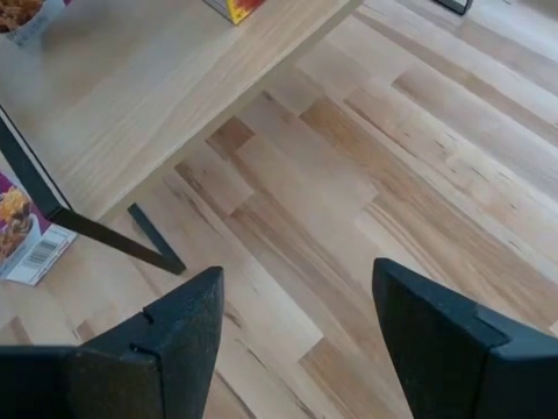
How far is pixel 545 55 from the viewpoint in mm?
384

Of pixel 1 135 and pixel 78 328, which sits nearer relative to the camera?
pixel 1 135

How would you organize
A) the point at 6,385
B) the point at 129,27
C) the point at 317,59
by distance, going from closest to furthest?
the point at 6,385
the point at 129,27
the point at 317,59

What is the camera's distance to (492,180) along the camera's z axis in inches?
13.77

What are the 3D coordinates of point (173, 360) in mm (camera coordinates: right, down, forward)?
(-18, 26, 63)

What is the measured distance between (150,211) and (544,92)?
1.333 feet

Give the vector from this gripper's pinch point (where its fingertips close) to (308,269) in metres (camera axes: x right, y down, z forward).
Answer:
(0.021, 0.036, 0.238)

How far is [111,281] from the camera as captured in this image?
0.371 metres

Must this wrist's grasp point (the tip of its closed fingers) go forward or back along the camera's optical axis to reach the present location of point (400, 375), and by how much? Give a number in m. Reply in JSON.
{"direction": "back", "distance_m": 0.020}

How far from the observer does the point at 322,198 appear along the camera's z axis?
369mm

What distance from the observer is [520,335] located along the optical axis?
2.53 inches

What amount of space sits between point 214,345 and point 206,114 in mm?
182

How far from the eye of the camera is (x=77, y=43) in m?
0.284

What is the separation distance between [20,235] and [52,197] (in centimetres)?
20.3

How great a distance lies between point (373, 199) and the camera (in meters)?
0.361

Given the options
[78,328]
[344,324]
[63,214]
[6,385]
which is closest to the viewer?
[6,385]

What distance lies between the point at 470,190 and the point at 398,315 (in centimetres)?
30.1

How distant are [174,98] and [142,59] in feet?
0.151

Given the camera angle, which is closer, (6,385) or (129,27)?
(6,385)

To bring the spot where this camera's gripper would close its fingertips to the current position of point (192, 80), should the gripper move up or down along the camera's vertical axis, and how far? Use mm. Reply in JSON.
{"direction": "up", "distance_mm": 106}

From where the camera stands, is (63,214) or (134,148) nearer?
(63,214)

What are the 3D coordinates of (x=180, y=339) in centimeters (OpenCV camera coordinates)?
(-1.8, 2.3, 6.6)

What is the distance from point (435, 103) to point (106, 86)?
305mm

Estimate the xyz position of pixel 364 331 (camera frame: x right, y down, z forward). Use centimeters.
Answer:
(7.2, 10.3, 32.3)

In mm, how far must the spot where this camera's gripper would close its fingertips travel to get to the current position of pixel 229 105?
164

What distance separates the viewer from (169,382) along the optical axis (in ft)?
0.202

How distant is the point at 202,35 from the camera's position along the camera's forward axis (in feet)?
0.871
